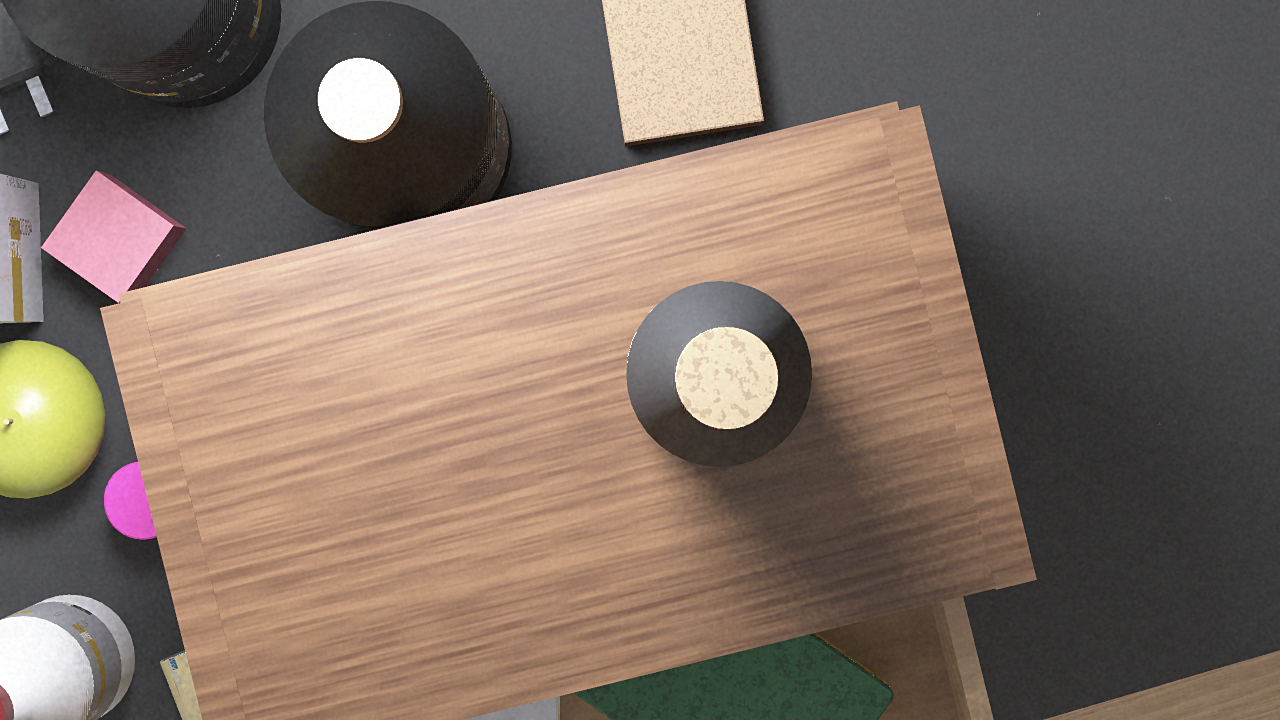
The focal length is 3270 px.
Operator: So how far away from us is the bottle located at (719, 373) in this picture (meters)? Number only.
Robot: 0.96
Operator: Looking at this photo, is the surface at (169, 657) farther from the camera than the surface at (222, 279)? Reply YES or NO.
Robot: YES
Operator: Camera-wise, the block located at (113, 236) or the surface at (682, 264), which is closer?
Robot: surface at (682, 264)
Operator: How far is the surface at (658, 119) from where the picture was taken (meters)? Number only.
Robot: 1.48
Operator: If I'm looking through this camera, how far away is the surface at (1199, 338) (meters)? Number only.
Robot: 1.51
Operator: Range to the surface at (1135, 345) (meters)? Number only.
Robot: 1.51
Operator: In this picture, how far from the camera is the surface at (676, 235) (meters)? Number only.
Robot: 1.19
